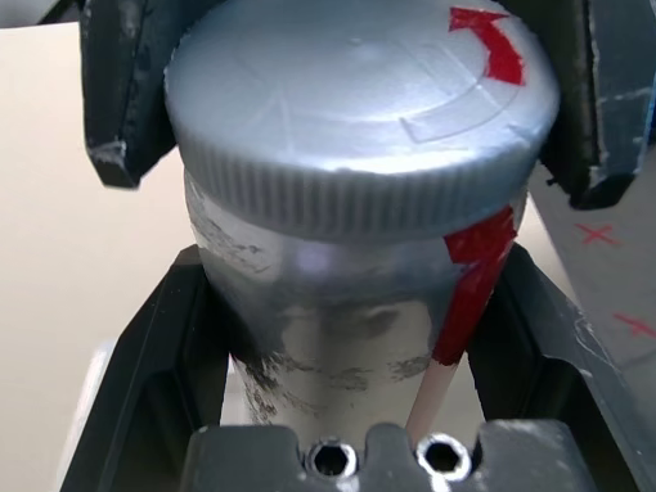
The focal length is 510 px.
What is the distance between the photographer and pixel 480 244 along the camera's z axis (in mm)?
80

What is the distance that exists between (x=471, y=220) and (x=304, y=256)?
0.082 feet

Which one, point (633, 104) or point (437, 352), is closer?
point (633, 104)

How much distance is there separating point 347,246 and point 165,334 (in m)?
0.041

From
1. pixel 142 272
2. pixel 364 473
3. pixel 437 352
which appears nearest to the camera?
pixel 364 473

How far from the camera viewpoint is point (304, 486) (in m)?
0.063

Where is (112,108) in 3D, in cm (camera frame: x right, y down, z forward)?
(-3.3, -2.1, 7.6)

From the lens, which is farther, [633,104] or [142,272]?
[142,272]

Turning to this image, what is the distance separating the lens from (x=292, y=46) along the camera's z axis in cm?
8.1

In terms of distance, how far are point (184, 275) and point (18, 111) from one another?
1.554 feet

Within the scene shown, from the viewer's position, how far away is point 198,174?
0.077 metres

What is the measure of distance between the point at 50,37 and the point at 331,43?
649 mm

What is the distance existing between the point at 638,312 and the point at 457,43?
54.05 inches

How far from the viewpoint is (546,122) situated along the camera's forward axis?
7.3 cm

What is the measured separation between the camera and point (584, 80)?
0.074 meters

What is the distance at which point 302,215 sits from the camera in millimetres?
70

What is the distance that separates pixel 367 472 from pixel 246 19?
0.243 feet

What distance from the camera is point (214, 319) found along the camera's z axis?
109 millimetres

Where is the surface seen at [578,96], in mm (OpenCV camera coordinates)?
(36, -22, 75)

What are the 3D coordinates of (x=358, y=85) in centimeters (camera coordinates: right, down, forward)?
(0.5, -2.4, 7.5)

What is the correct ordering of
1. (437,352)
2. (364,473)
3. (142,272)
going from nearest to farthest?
(364,473) < (437,352) < (142,272)

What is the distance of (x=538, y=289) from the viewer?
102 mm

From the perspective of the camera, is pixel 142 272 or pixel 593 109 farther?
pixel 142 272
